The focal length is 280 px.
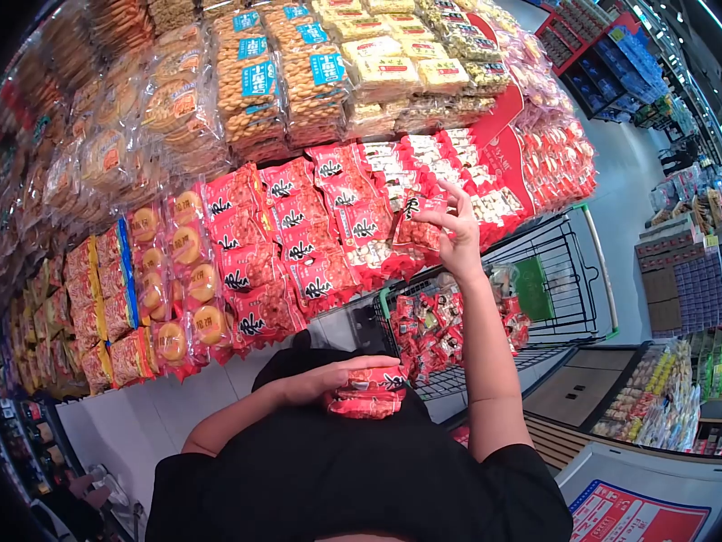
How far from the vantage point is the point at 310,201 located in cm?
45.7

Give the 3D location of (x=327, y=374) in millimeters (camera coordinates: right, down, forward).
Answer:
(-40, 120, 303)

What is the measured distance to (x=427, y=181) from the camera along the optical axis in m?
0.52

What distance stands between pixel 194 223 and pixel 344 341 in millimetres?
1201

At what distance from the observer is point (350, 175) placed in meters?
0.47

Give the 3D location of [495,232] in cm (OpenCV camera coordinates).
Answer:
(27.7, -8.0, 51.9)

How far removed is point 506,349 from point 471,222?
20.7cm

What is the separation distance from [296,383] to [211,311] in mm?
159

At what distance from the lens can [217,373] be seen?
1320mm

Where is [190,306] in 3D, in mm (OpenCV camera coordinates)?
(-259, 54, 361)

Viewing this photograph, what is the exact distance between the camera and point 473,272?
0.38 meters

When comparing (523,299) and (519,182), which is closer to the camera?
(519,182)

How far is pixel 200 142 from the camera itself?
295mm

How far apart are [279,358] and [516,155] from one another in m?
1.46

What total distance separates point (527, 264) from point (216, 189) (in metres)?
1.09

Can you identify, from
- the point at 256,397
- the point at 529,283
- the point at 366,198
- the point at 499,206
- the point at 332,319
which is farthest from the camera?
the point at 332,319

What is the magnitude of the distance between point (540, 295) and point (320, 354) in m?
1.14

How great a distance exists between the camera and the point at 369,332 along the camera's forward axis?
147.7 centimetres

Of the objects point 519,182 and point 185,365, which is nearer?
point 185,365

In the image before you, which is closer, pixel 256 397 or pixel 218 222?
pixel 256 397

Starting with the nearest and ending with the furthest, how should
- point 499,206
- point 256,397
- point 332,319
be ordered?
1. point 256,397
2. point 499,206
3. point 332,319

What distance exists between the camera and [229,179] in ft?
1.24

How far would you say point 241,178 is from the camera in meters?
0.38
